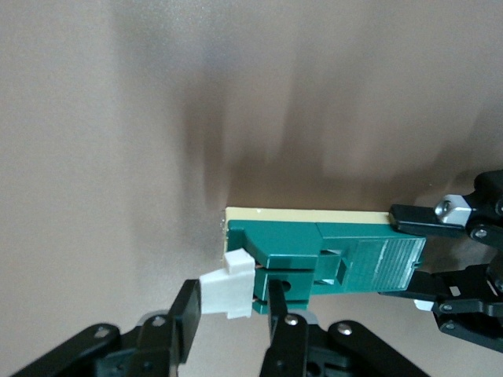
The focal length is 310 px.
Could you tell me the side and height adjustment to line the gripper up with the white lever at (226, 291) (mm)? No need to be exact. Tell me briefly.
2 mm left and 12 mm up, roughly.

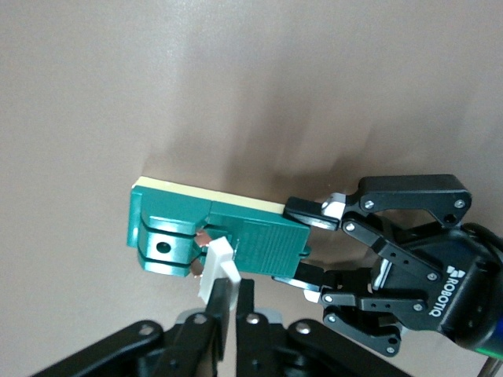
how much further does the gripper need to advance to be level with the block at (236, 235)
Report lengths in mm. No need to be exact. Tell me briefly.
35 mm.

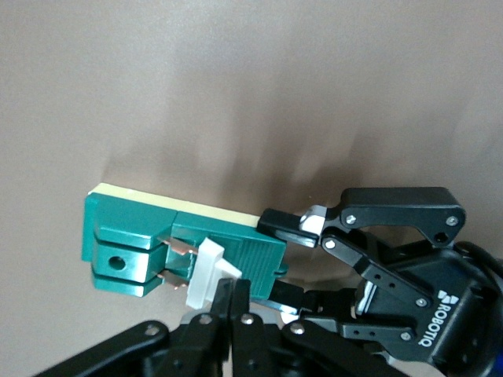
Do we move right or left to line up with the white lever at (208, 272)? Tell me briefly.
For the white lever at (208, 272), it's left.

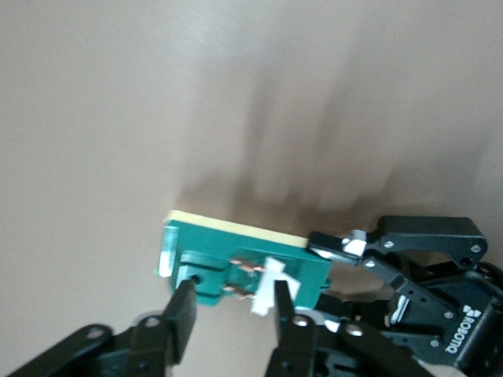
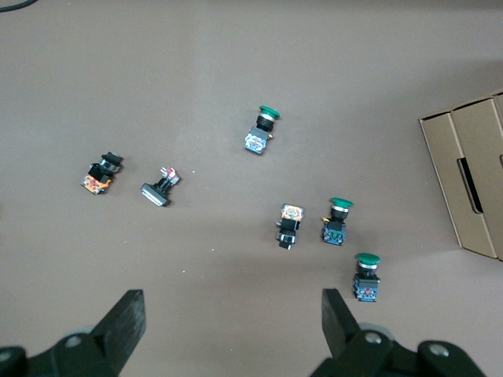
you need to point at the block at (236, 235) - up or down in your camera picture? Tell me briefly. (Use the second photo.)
Go up.

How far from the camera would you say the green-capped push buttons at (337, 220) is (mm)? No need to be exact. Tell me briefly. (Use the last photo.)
526 mm from the camera.

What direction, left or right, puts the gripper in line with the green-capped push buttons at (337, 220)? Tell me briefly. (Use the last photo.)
Right for the green-capped push buttons at (337, 220).

